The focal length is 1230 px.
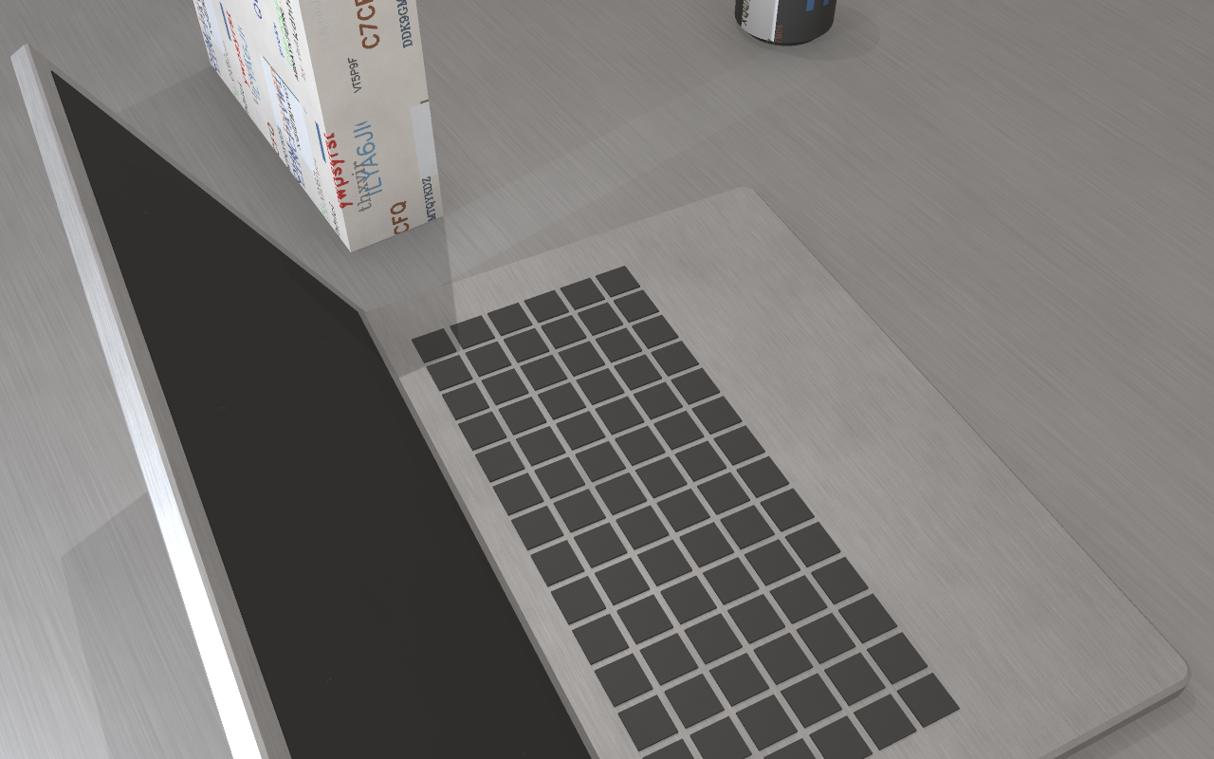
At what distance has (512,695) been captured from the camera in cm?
39.7

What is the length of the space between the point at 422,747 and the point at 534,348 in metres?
0.272

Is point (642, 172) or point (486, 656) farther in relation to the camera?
point (642, 172)

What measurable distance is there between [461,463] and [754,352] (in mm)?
144

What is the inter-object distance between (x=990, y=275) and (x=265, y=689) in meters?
0.453

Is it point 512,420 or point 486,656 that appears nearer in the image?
point 486,656

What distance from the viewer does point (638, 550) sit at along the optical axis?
0.489 metres

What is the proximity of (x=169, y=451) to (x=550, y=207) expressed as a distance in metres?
0.369

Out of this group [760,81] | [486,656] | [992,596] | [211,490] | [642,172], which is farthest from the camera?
[760,81]

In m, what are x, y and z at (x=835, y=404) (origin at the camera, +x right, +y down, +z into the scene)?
(0.101, 0.011, 0.541)

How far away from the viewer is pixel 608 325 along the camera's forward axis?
57.2 cm

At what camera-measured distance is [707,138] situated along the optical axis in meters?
0.689

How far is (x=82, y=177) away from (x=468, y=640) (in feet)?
0.621

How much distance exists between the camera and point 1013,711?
44.3 cm

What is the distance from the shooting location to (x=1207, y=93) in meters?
0.718

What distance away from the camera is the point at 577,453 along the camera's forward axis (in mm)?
521

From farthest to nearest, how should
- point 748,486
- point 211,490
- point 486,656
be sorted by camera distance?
point 748,486, point 486,656, point 211,490

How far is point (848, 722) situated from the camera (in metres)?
0.439

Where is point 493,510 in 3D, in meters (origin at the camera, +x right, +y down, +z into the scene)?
(-0.046, 0.054, 0.502)

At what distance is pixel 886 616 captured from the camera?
468 millimetres

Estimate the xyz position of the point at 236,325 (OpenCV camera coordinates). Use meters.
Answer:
(-0.124, -0.018, 0.410)

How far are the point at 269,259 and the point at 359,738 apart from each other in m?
0.263

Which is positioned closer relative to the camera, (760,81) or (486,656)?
(486,656)
